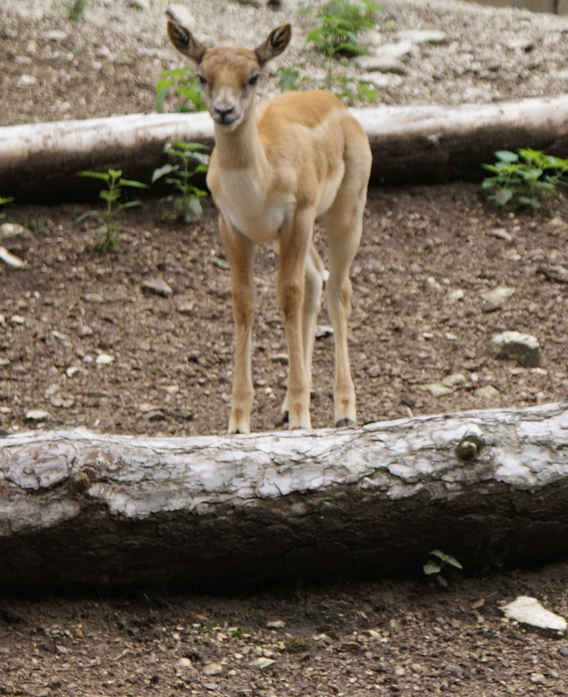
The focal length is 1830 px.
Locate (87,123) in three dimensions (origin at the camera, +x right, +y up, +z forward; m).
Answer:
(-1.51, 1.73, 14.09)

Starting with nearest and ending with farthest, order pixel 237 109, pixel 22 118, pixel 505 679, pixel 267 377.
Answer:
pixel 505 679, pixel 237 109, pixel 267 377, pixel 22 118

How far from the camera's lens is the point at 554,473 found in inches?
302

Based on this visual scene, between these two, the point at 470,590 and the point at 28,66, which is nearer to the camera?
the point at 470,590

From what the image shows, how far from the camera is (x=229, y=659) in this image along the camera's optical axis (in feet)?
22.0

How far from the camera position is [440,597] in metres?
7.50

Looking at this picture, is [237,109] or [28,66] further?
[28,66]

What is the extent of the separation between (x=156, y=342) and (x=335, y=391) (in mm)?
1816

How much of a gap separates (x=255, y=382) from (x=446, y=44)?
30.4 ft

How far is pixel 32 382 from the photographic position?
35.7ft

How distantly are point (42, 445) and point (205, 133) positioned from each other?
7447 millimetres

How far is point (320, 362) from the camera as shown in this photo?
39.8 feet

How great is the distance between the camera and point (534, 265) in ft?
46.5

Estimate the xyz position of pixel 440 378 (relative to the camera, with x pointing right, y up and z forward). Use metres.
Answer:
(0.99, -0.19, 11.60)

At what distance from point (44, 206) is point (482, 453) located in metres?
7.24

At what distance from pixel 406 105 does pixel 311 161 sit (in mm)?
6639

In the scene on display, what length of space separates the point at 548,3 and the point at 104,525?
16372 millimetres

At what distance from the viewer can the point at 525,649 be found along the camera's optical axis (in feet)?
22.5

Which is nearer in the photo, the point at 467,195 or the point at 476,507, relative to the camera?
the point at 476,507

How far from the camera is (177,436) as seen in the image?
10.1 m

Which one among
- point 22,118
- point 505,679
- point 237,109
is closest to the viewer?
point 505,679

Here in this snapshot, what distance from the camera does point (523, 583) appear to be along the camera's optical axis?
766 centimetres

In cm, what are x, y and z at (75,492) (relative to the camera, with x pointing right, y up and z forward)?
(-79, -55, 694)
